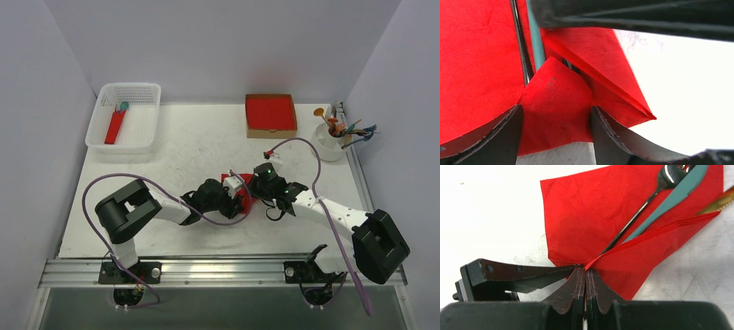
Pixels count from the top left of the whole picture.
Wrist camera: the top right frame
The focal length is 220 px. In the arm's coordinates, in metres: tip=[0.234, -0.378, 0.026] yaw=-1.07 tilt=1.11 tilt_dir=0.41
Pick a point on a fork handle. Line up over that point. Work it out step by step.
Fork handle: at (516, 22)
Spot straight below the gripper: (557, 109)
Error right in the picture ≈ -0.031 m
Error up in the picture ≈ 0.064 m
Picture right, in the arm's axes = (cos(yaw), sin(yaw)) = (cos(-1.07), sin(-1.07)) = (0.480, -0.877)
Picture up, in the arm's axes = (-sin(yaw), cos(yaw)) = (0.877, 0.480)
Move = error right × picture right + error up × picture up = -0.031 × (0.480, -0.877) + 0.064 × (0.877, 0.480) = (0.041, 0.058) m
New position = tip + move = (0.234, -0.378) + (0.041, 0.058) = (0.275, -0.320) m
Length of the move = √(0.041² + 0.058²) = 0.071 m
Lined up to begin with (within 0.02 m)? 0.071 ≥ 0.02, so no
